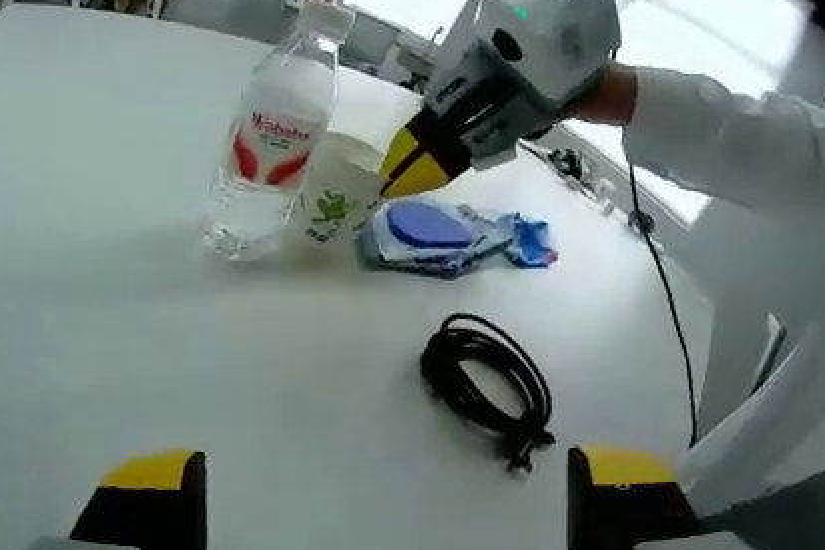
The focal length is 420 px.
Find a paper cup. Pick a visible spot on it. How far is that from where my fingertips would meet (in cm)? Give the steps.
Where the fingertips would meet: pixel (379, 433), depth ≈ 12.4 cm
Paper cup: pixel (341, 186), depth ≈ 28.2 cm
Ahead = object depth - fingertip depth = 28.2 - 12.4 = 15.8 cm
Right of the fingertips ≈ -2.9 cm
Down from the fingertips ≈ -10.9 cm
Distance = √(ahead² + right² + down²) = √(15.8² + (-2.9)² + (-10.9)²) = 19.4 cm
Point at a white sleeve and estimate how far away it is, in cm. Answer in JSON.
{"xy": [714, 140], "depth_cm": 25.1}
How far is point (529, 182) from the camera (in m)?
1.02
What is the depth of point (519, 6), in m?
0.19
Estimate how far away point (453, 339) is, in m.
0.31
